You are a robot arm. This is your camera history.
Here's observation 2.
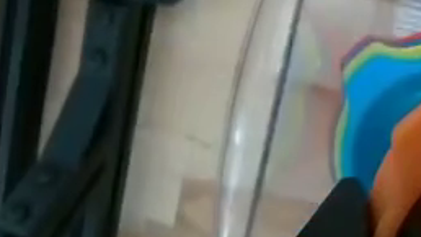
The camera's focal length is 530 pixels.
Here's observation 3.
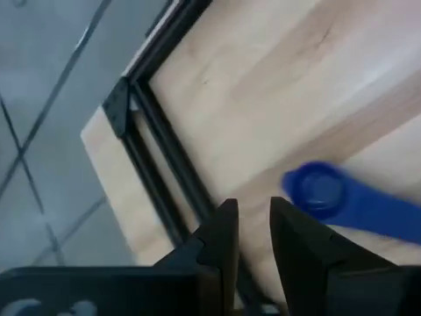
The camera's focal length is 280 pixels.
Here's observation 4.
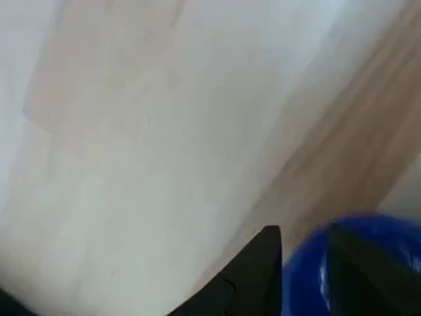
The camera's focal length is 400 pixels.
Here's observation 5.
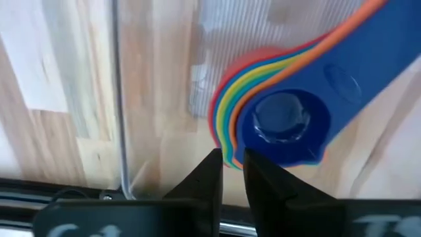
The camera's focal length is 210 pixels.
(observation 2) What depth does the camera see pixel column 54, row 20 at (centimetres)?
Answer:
About 28.9cm.
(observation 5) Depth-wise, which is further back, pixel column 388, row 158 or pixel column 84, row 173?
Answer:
Pixel column 84, row 173.
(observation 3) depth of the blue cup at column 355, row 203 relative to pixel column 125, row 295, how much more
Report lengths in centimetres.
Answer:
About 18.8cm.
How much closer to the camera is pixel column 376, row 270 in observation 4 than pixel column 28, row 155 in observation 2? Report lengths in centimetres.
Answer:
22.4cm.
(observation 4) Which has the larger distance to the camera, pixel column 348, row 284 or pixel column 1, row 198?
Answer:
Pixel column 1, row 198.
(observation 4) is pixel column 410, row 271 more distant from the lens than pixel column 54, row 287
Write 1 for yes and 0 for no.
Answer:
0
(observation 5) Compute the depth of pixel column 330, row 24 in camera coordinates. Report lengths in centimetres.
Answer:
About 16.5cm.
